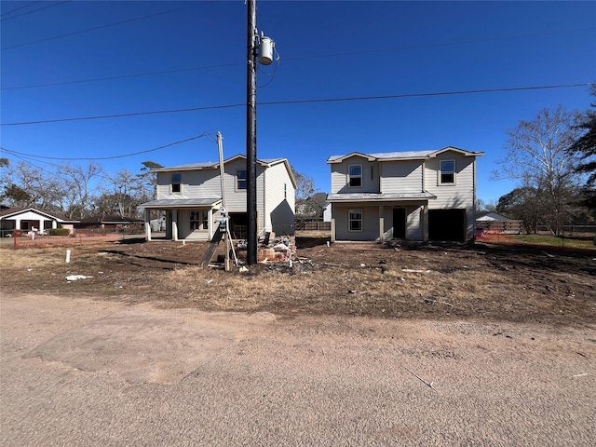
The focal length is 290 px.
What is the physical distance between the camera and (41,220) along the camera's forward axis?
4284cm

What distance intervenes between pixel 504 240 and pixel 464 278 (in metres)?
19.0

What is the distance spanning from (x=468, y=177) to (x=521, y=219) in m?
29.4

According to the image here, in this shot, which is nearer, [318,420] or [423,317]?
[318,420]

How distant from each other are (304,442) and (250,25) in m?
10.6

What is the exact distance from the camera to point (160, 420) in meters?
2.34

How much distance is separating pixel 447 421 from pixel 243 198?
753 inches

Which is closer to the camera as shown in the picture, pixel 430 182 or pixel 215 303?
pixel 215 303

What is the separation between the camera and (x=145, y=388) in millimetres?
2787

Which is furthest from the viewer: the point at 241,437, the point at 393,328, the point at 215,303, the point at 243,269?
the point at 243,269

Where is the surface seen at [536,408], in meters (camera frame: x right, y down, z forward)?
(1.96, 1.52, 2.42)

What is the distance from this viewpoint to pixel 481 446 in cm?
203

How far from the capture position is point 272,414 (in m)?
2.39

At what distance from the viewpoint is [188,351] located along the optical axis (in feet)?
11.8

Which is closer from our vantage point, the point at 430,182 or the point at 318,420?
the point at 318,420

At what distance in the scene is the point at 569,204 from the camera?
30.6 meters

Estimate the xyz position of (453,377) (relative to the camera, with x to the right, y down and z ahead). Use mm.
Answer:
(1538, 1529, 2920)

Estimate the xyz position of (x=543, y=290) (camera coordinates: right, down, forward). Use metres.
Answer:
(5.47, 1.48, 6.56)

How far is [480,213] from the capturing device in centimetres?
5841

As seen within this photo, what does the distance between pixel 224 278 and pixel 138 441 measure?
5.89 metres

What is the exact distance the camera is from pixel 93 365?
3275 millimetres

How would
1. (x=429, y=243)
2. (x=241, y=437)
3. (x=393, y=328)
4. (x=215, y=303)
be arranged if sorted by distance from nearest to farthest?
(x=241, y=437)
(x=393, y=328)
(x=215, y=303)
(x=429, y=243)

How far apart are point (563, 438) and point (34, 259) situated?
56.4 feet
